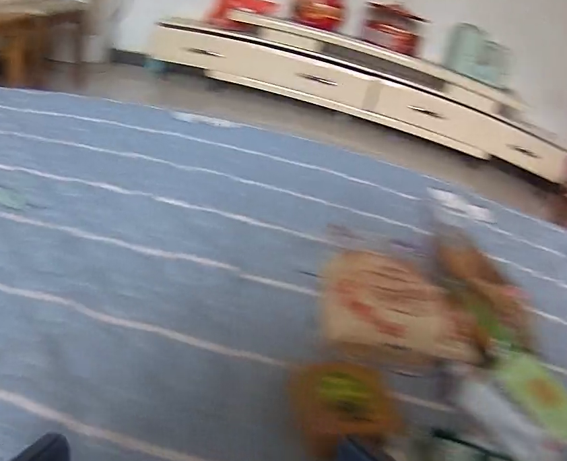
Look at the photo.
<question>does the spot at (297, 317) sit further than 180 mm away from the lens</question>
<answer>Yes.</answer>
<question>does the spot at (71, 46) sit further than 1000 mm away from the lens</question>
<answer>Yes.</answer>
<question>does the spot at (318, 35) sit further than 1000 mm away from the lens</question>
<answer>Yes.</answer>
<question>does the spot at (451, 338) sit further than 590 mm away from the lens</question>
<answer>No.</answer>
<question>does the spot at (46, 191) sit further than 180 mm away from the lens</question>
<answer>Yes.</answer>
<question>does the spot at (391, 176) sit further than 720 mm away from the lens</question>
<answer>No.</answer>
